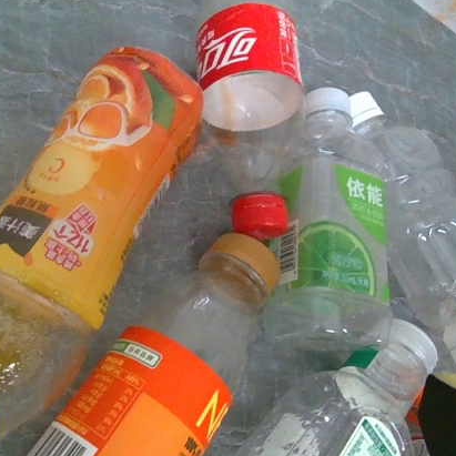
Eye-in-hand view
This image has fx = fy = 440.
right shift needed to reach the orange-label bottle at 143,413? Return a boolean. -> False
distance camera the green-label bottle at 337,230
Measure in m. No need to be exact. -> 0.23 metres
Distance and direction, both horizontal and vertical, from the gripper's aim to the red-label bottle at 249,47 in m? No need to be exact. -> Right by 0.02 metres, then up by 0.06 metres
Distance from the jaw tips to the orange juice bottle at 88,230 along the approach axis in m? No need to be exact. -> 0.08 metres
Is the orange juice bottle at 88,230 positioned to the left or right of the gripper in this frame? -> Left
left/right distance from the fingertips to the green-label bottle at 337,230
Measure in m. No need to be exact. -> Right by 0.07 metres
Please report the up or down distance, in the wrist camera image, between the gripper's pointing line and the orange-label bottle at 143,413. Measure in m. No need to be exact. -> Down by 0.06 metres
